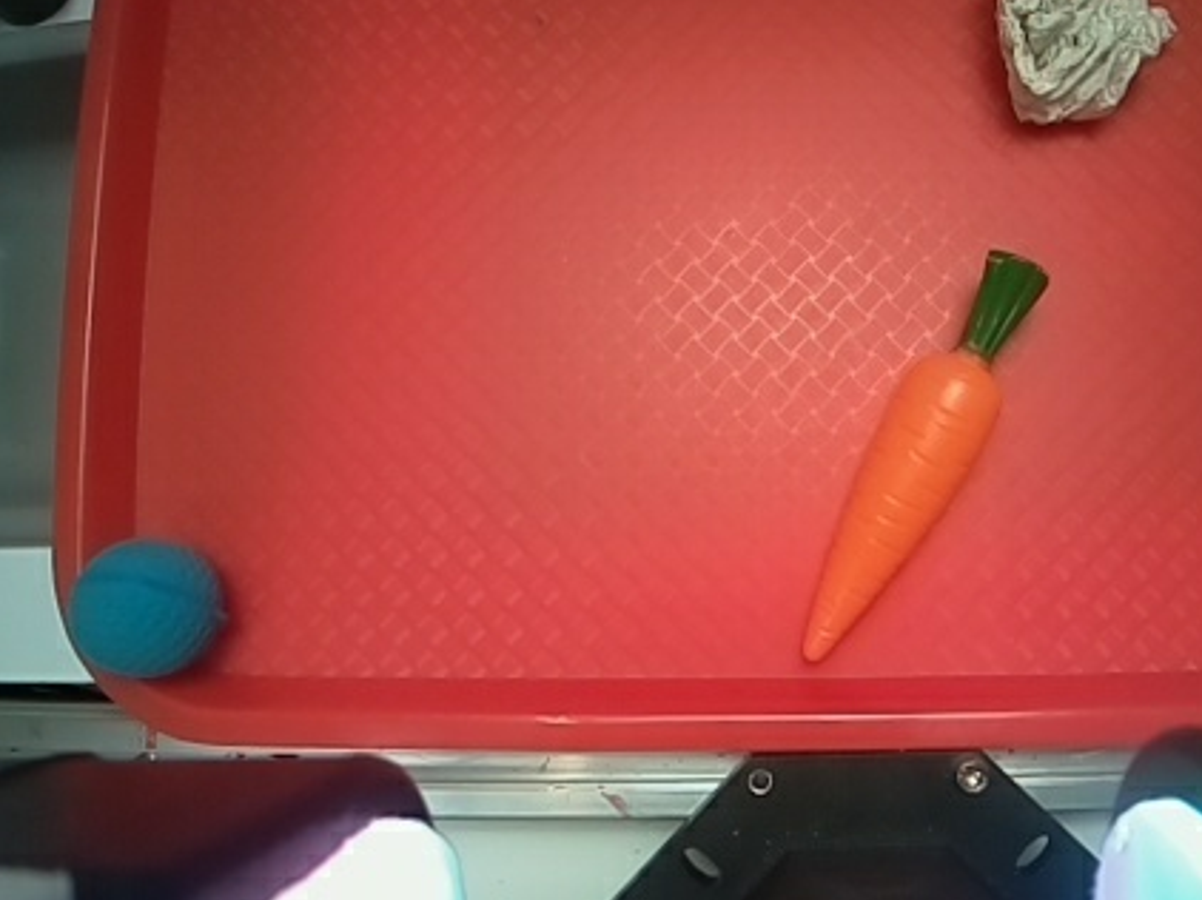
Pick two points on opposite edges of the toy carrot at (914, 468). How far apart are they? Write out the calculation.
True size ≈ 13.4 cm
Edge pixels: (818, 661), (1021, 256)
Size in pixels = √((1021 − 818)² + (661 − 256)²) = 453 px
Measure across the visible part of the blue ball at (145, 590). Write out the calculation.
True size ≈ 4.0 cm
Edge pixels: (145, 542), (145, 679)
Size in pixels = 679 − 542 = 137 px
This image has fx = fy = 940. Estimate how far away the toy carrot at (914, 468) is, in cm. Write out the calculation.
Depth = focal length × true size / size in pixels = 940 × 13.4 / 453 = 27.8 cm
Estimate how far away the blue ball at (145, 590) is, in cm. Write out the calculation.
Depth = focal length × true size / size in pixels = 940 × 4.0 / 137 = 27.4 cm
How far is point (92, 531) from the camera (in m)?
0.282
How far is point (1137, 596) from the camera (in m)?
0.282
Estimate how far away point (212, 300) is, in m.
0.299
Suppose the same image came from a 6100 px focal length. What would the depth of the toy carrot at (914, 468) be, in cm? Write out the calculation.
Depth = focal length × true size / size in pixels = 6100 × 13.4 / 453 = 180.4 cm
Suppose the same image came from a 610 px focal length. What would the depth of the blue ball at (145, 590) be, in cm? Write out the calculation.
Depth = focal length × true size / size in pixels = 610 × 4.0 / 137 = 17.8 cm
